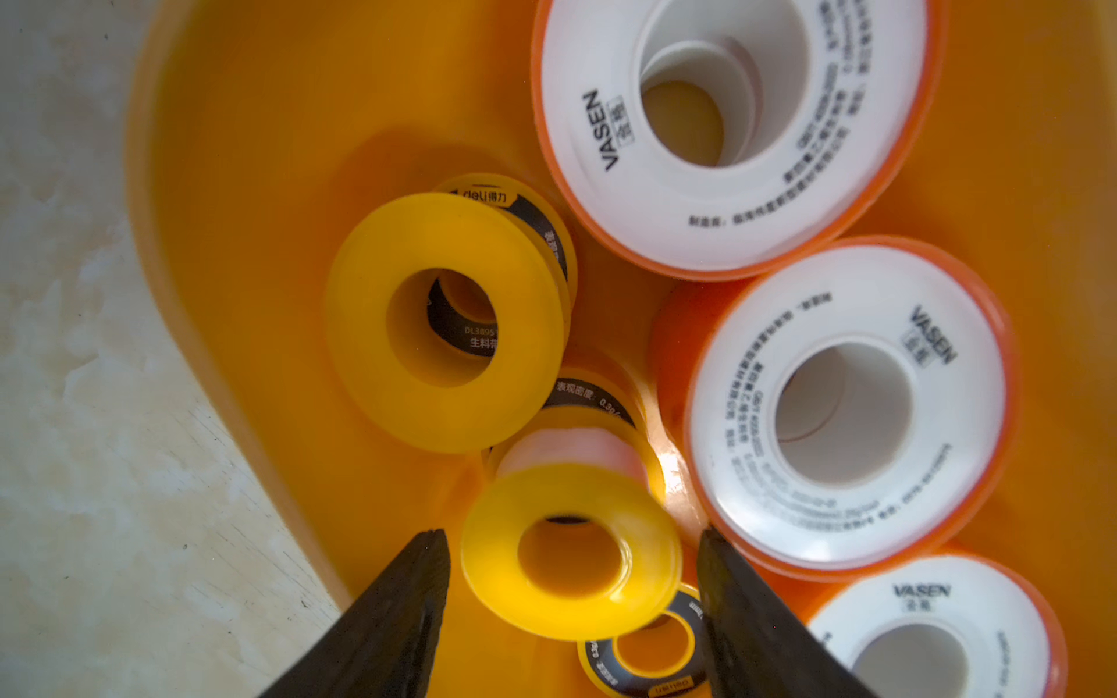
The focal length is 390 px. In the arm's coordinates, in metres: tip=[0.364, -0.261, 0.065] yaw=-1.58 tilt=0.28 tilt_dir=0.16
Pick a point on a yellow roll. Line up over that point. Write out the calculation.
Yellow roll: at (568, 498)
Spot straight below the gripper: (562, 557)
Gap right in the image ≈ 0.001 m
Gap up in the image ≈ 0.019 m
Image right, in the arm's axes = (cos(yaw), sin(yaw)) = (cos(-1.58), sin(-1.58)) = (-0.009, -1.000)
Image up, in the arm's axes = (-sin(yaw), cos(yaw)) = (1.000, -0.009)
Move = gap right * image right + gap up * image up = 0.001 * (-0.009, -1.000) + 0.019 * (1.000, -0.009) = (0.019, -0.001) m
Target = tip + move = (0.364, -0.261) + (0.019, -0.001) = (0.383, -0.262) m
Length of the move = sqrt(0.019^2 + (-0.001)^2) = 0.019 m
Lined up before the move (within 0.02 m)? 0.019 < 0.02, so yes
